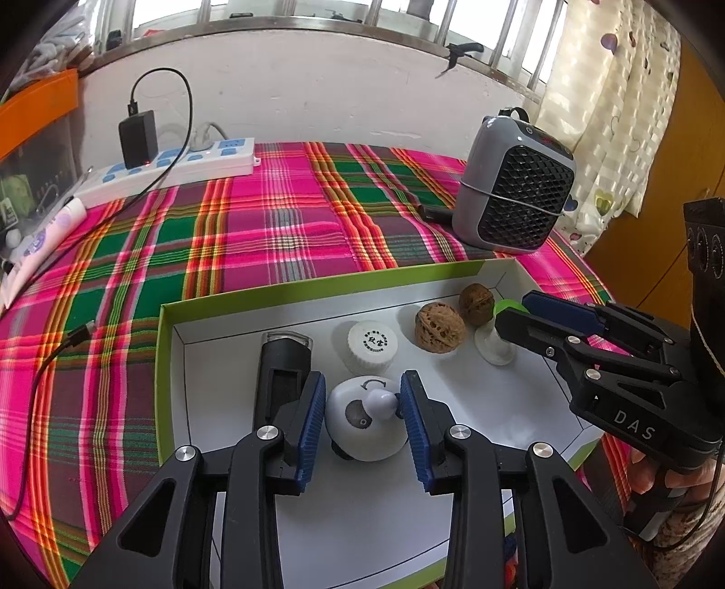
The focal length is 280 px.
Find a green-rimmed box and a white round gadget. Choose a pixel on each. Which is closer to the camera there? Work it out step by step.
Green-rimmed box: at (363, 526), depth ≈ 9.8 cm
White round gadget: at (371, 350), depth ≈ 13.9 cm
Comparison: 9.8 < 13.9
Closer: green-rimmed box
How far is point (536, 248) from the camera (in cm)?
24.7
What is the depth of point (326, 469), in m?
0.114
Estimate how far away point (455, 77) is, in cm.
38.1
